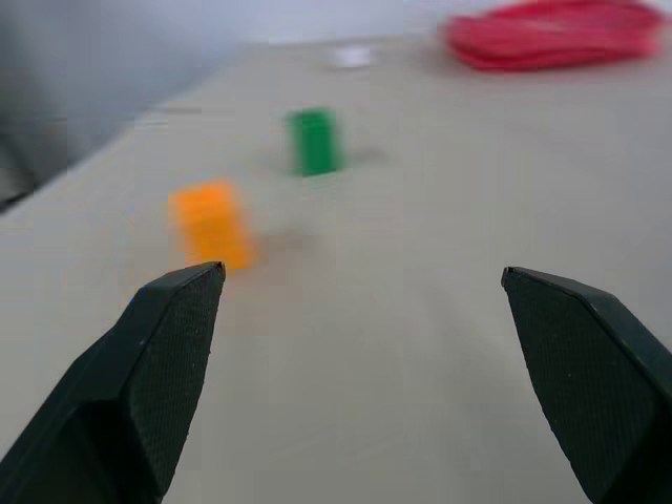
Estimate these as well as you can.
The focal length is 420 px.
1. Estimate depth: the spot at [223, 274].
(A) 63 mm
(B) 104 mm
(B) 104 mm
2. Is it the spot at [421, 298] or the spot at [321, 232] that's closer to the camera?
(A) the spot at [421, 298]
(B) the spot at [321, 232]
(A) the spot at [421, 298]
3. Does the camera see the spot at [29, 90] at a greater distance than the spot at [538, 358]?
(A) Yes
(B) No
(A) Yes
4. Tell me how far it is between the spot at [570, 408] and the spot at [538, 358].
14 mm.
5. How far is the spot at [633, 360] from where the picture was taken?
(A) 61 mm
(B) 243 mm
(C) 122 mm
(A) 61 mm
